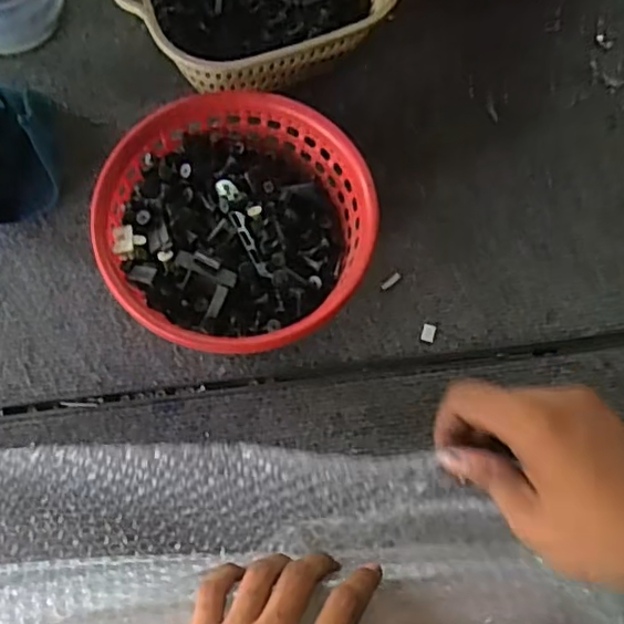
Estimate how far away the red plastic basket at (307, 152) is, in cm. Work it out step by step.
Edge pixels: (89, 223), (379, 223)
Actual size ≈ 21.2 cm
Size in pixels = 379 − 89 = 290 px
Focal length ≈ 680 px
Distance = focal length × actual size / size in pixels = 680 × 21.2 / 290 = 49.7 cm
